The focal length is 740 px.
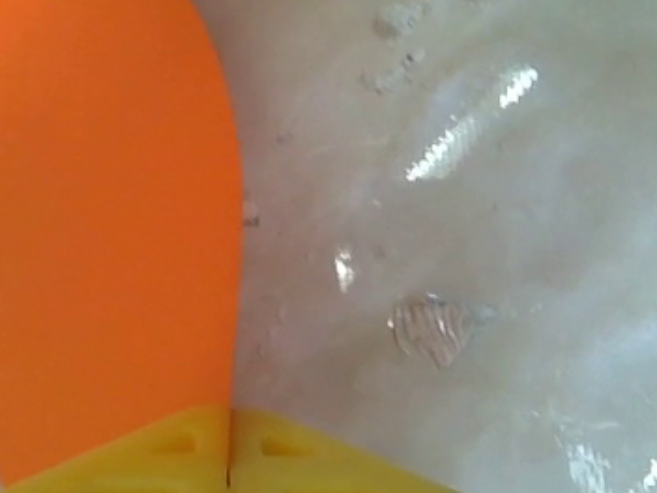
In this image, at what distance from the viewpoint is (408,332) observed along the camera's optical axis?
139 millimetres

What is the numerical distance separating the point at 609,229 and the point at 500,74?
1.30 inches

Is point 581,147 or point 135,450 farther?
point 581,147

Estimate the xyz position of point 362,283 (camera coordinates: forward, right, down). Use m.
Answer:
(0.140, 0.006, 0.007)

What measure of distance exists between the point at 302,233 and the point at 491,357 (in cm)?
4.0

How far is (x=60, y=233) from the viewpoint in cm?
14.1

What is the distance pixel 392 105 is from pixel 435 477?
0.067 m

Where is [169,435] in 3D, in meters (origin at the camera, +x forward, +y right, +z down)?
(0.083, -0.018, 0.021)

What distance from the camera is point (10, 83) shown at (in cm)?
14.1

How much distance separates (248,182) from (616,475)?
8.2 cm

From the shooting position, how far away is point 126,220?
140mm

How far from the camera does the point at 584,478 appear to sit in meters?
0.137

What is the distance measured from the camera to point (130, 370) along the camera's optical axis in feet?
0.462

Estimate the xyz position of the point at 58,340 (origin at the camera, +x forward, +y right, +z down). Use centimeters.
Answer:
(14.2, -5.3, 1.9)

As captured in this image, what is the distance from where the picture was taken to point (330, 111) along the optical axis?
0.460ft

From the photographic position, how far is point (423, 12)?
13.8cm

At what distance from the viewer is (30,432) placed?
144mm

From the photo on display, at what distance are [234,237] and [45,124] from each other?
0.045m

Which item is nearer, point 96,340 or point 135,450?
point 135,450

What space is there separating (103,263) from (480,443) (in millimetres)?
77
